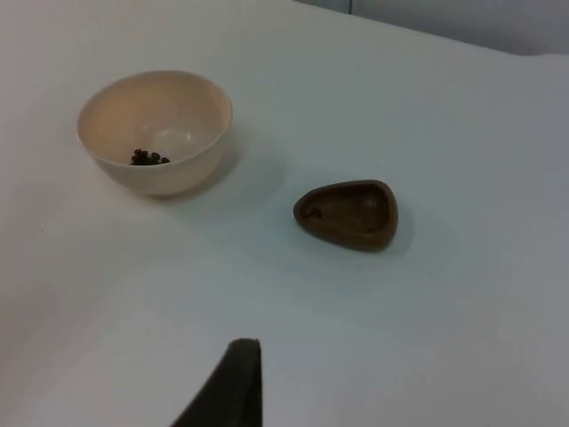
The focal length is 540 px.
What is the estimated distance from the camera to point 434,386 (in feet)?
1.31

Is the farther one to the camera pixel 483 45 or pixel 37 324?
pixel 483 45

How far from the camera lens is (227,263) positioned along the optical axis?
0.48m

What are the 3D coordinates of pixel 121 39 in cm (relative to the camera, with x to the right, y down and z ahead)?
(-21.7, -25.4, 73.2)

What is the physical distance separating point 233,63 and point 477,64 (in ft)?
0.99

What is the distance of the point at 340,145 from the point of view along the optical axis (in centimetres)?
58.1

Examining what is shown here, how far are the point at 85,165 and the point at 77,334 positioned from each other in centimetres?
20.4

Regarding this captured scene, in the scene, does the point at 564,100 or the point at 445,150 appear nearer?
the point at 445,150

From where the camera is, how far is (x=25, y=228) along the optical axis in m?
0.52

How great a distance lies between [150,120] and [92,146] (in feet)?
0.27

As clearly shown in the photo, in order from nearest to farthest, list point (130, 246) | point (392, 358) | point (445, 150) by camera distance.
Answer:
1. point (392, 358)
2. point (130, 246)
3. point (445, 150)

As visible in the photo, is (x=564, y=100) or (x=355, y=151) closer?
(x=355, y=151)

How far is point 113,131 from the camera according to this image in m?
0.55

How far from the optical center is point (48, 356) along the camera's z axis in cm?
42.7

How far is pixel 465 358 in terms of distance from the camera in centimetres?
41.5

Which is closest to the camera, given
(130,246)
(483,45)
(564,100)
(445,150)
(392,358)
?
(392,358)

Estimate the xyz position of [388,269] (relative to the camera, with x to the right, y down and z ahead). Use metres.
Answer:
(0.092, 0.036, 0.471)

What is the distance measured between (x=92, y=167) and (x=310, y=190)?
0.23 m

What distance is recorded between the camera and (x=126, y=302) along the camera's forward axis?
0.46 metres

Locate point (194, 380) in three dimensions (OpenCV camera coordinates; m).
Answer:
(-0.067, 0.114, 0.410)

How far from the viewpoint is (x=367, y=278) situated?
0.47 m

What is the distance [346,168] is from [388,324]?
0.19m

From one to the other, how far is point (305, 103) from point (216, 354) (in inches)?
12.98
